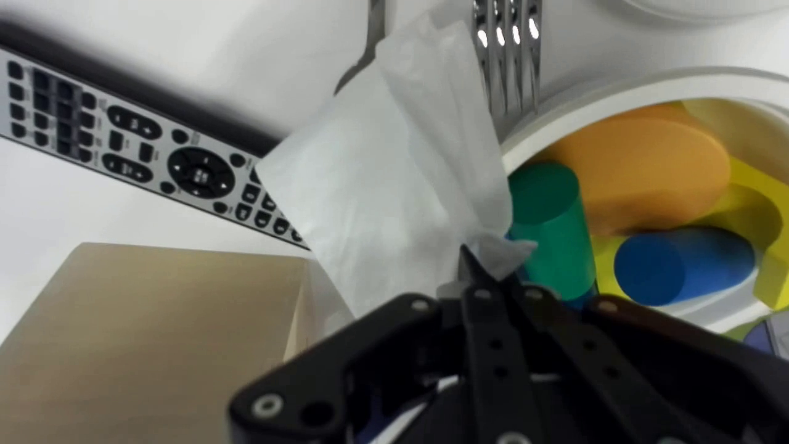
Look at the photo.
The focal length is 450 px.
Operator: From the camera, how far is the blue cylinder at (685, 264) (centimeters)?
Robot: about 17.6 centimeters
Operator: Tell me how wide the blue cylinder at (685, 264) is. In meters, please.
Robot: about 0.029 meters
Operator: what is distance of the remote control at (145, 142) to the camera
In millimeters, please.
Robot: about 191 millimeters
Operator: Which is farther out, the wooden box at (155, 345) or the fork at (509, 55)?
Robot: the wooden box
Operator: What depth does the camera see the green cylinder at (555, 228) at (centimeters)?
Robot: about 16.7 centimeters
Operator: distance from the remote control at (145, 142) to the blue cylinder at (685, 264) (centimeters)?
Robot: about 22.4 centimeters
